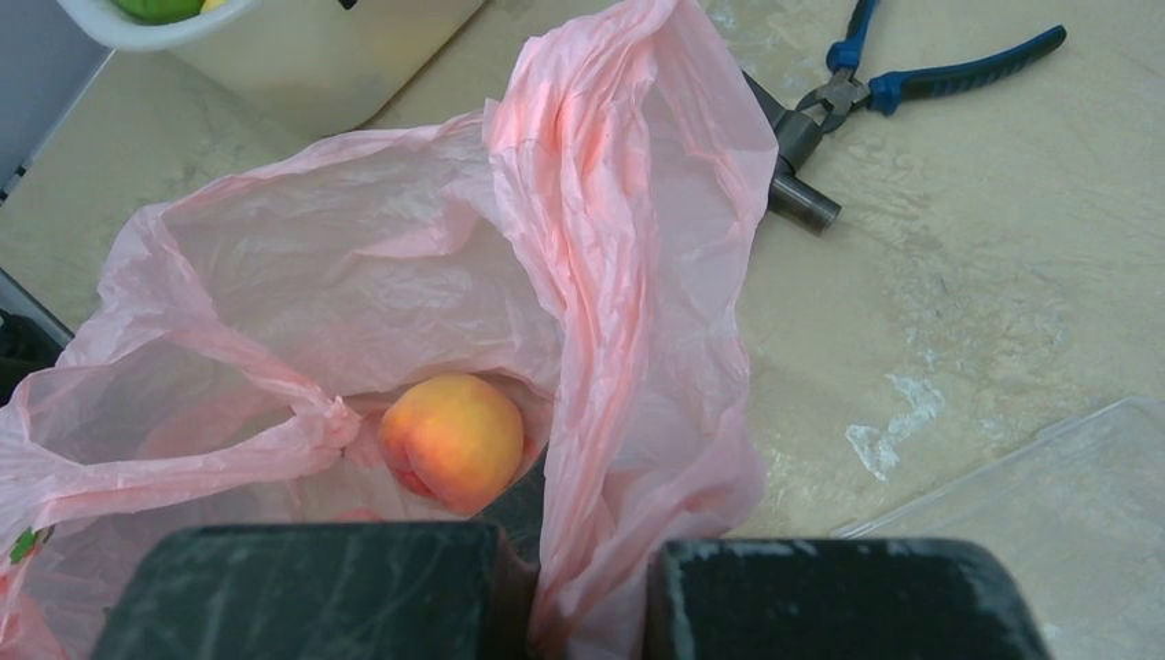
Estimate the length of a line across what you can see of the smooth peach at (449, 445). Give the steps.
Actual span ≈ 7.6 cm
Edges: (407, 488), (501, 394)
Span in the image = √((501 − 407)² + (488 − 394)²) = 133 px
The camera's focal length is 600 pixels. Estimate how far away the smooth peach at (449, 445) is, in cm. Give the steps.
Distance = focal length × actual span / span in the image = 600 × 7.6 / 133 = 34.3 cm
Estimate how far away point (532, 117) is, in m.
0.090
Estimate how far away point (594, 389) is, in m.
0.082
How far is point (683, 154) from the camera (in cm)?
11.7
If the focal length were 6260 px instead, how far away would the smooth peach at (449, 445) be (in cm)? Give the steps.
Distance = focal length × actual span / span in the image = 6260 × 7.6 / 133 = 357.7 cm
